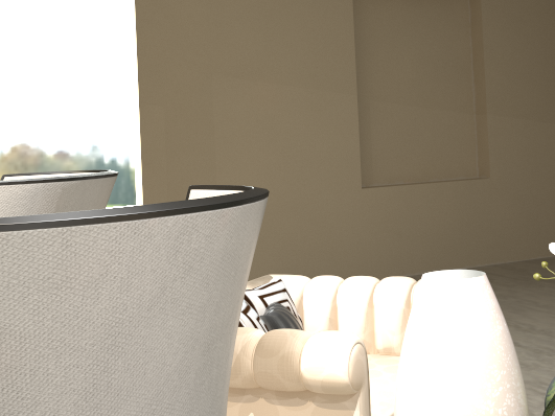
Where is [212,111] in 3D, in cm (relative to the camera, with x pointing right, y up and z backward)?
(-39, 59, -566)

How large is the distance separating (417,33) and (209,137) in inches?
68.4

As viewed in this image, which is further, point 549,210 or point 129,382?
point 549,210

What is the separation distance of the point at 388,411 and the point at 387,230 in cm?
406

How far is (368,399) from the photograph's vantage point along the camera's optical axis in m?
2.05

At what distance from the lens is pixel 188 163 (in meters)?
5.62

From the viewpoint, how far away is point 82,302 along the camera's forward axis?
590 mm

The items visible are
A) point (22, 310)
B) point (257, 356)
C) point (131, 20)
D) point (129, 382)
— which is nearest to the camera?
point (22, 310)

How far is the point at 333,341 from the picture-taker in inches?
78.4

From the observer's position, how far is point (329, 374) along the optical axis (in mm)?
1971

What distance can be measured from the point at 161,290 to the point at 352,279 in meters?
2.15

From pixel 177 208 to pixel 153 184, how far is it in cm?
499

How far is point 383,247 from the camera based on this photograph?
20.2 ft

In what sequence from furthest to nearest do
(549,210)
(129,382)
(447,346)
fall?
(549,210)
(447,346)
(129,382)

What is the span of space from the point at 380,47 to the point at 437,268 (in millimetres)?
1557

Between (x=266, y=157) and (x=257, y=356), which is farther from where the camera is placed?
(x=266, y=157)

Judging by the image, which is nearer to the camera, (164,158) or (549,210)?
(164,158)

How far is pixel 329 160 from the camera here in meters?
5.97

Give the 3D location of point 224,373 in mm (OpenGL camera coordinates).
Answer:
(-40, -127, -745)

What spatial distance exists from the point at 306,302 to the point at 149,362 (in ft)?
7.03

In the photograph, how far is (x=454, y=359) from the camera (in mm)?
1689

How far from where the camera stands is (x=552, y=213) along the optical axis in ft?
22.0

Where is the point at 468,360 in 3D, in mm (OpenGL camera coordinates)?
(346, -274, -1686)
